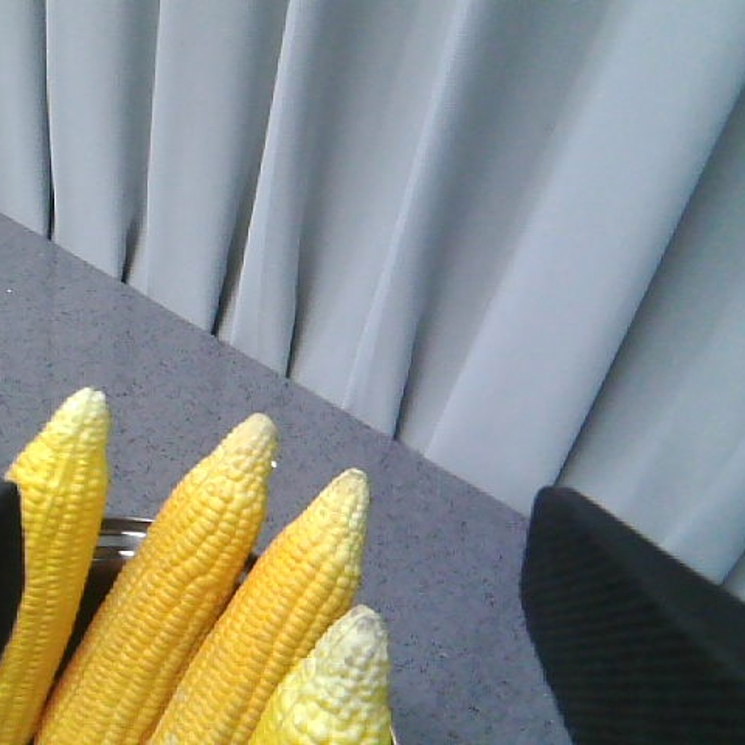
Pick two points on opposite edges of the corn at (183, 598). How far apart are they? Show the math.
Physical size: about 4.5 cm
Edges: (126, 565), (216, 617)
Size in the image = sqrt((216 - 126)^2 + (617 - 565)^2) = 104 px
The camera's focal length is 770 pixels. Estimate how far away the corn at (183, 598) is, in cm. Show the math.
Distance = focal length * physical size / size in the image = 770 * 4.5 / 104 = 33.3 cm
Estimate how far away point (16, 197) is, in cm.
86.9
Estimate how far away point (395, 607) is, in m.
0.523
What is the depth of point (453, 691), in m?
0.478
